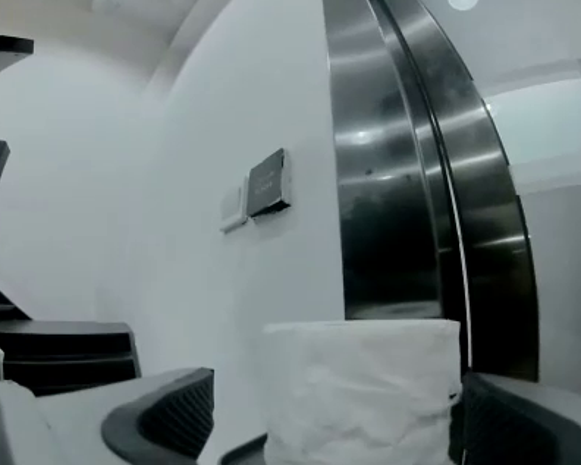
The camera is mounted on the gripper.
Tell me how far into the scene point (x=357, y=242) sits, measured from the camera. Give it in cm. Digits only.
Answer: 16.6
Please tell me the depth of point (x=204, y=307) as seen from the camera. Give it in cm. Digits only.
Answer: 44.2
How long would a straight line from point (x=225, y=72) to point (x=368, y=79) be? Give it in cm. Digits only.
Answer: 69.1
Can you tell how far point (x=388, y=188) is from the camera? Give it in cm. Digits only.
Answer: 15.6
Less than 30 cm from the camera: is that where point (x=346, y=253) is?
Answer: yes
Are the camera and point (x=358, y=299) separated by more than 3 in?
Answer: yes
